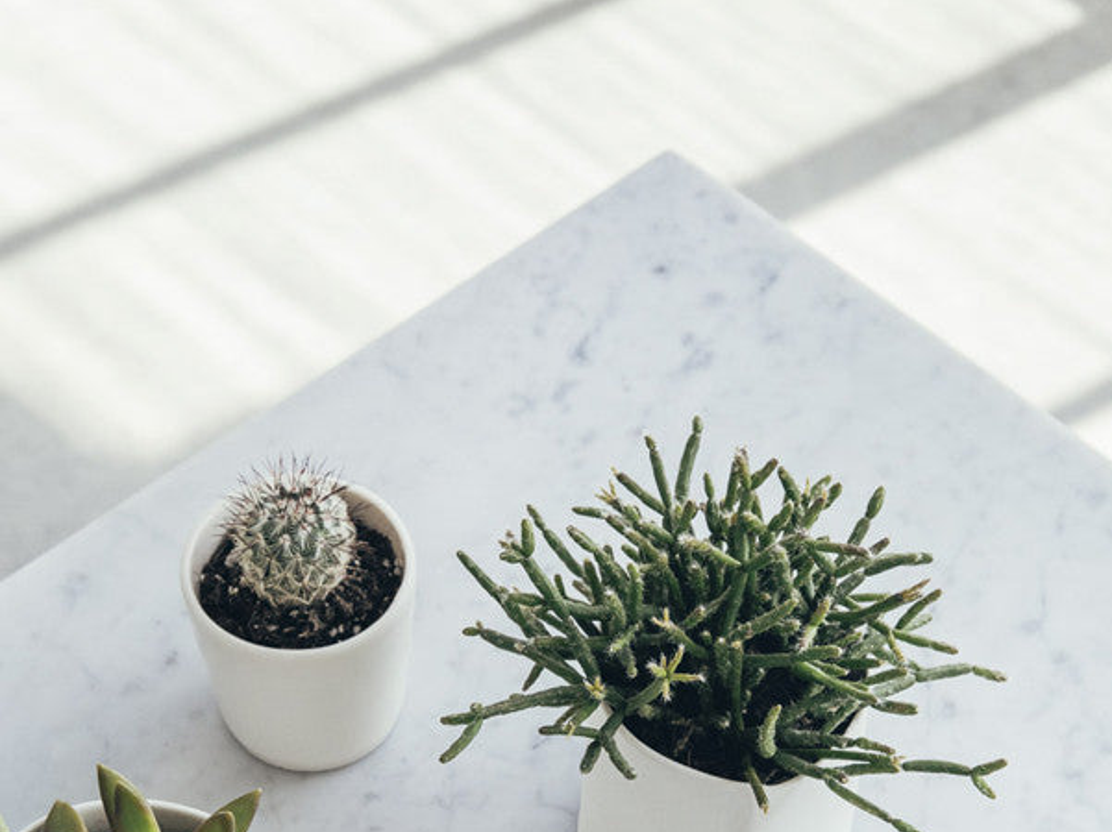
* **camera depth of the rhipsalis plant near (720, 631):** 0.786 m
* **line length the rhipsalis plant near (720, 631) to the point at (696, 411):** 0.208 m
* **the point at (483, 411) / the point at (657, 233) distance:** 0.106 m
